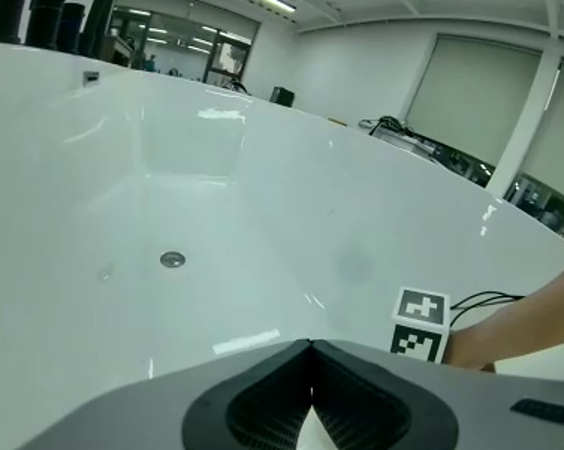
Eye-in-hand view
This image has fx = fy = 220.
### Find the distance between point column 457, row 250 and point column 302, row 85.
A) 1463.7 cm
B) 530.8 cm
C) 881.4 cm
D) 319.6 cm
B

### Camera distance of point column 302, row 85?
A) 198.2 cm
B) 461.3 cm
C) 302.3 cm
B

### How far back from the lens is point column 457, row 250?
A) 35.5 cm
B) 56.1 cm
A

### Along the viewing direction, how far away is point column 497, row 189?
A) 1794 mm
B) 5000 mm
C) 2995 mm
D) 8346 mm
A

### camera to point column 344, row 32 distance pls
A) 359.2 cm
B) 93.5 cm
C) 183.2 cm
A

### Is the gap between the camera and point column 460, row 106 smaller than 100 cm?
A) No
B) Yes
A

